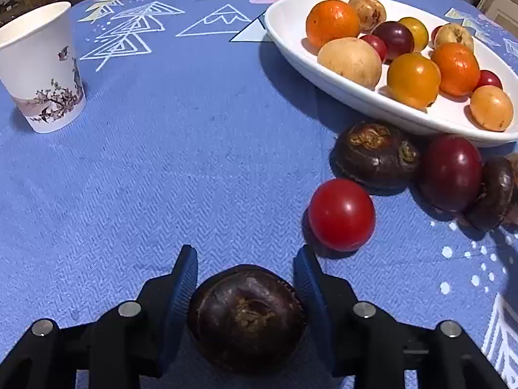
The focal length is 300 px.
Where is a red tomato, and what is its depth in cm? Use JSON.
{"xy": [342, 214], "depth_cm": 11.4}
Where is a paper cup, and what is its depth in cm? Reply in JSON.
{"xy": [35, 67], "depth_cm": 14.8}
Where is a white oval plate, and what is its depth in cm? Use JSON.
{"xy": [289, 21], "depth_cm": 24.5}
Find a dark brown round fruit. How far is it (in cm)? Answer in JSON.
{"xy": [245, 319], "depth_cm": 9.2}
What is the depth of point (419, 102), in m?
0.165
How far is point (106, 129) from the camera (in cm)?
18.5
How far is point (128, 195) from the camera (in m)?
0.152
